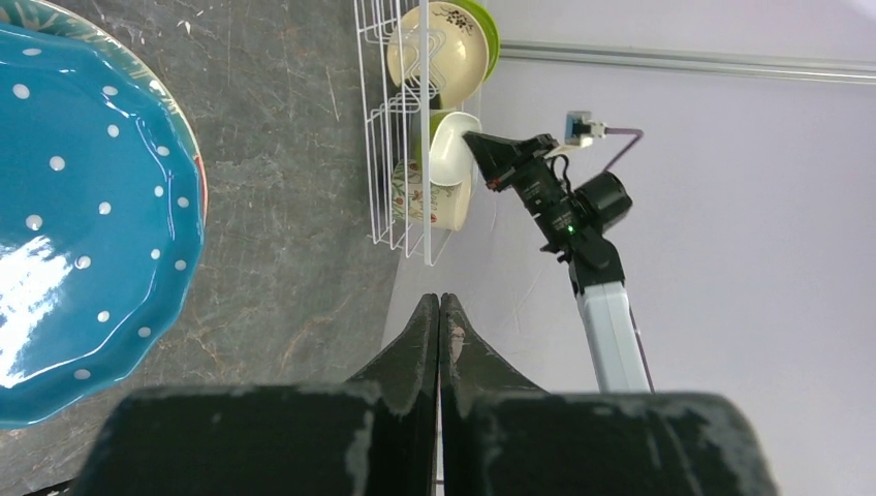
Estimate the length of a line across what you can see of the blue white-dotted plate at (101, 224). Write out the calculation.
True size ≈ 19.2 cm
Opposite edges: (101, 54), (101, 388)
Apparent size = 388 - 54 = 334 px
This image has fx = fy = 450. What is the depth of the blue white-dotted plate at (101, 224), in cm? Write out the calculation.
Distance = focal length · true size / apparent size = 450 · 19.2 / 334 = 25.9 cm
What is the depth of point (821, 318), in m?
0.741
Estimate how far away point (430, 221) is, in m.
0.637
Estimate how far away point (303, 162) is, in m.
0.505
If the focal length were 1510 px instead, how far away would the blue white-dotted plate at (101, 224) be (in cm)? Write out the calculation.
Distance = focal length · true size / apparent size = 1510 · 19.2 / 334 = 86.8 cm
